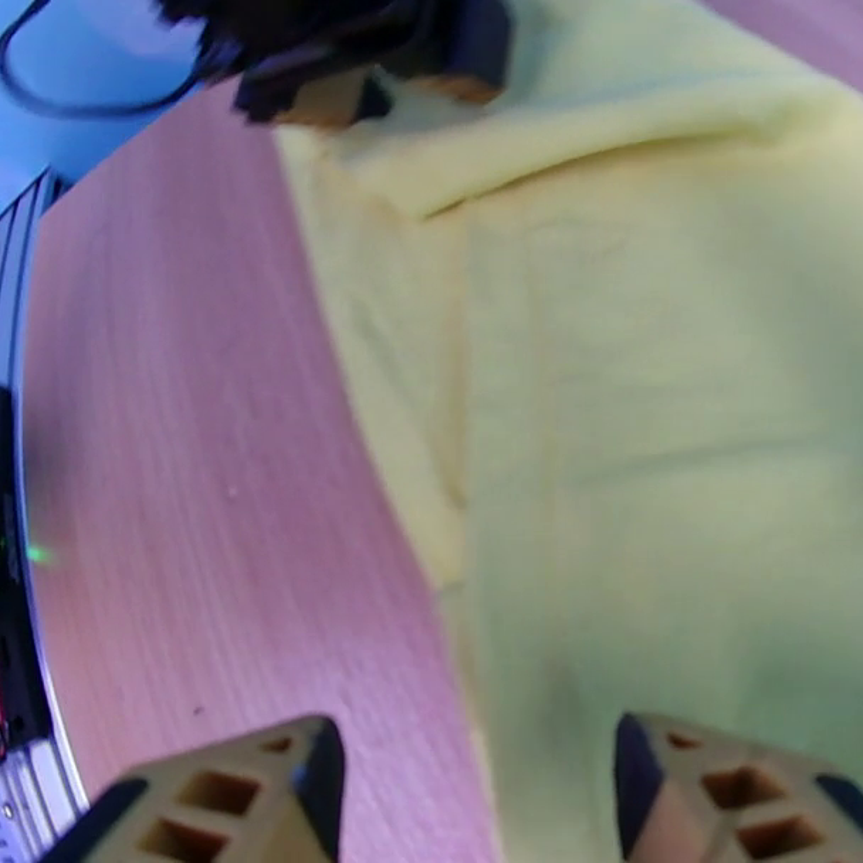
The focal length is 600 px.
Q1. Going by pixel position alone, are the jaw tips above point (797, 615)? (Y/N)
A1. N.

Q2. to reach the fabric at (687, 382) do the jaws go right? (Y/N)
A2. Y.

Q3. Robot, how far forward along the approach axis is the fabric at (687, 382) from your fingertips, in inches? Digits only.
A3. 4

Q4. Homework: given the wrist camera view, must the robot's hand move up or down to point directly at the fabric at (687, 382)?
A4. up

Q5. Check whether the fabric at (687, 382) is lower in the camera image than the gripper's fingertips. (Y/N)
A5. N.

